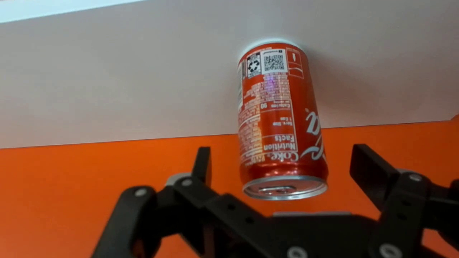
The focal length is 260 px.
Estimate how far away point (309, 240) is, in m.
0.084
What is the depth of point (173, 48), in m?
0.210
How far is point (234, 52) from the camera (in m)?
0.213
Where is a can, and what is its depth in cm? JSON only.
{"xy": [275, 107], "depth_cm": 17.4}
